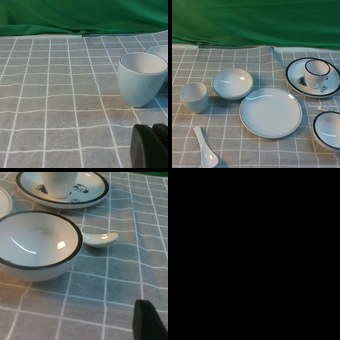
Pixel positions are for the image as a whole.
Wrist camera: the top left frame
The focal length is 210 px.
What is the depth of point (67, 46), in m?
0.564
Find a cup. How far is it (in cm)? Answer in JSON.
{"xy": [141, 79], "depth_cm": 30.9}
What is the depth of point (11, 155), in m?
0.280
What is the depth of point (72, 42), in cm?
58.1
